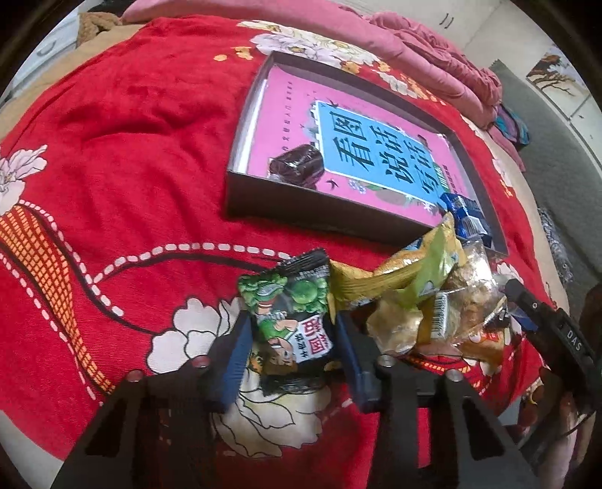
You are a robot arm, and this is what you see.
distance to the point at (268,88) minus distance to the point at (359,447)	92 mm
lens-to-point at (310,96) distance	211 mm
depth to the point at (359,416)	107 mm
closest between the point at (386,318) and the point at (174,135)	the point at (386,318)
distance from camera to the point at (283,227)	136 mm
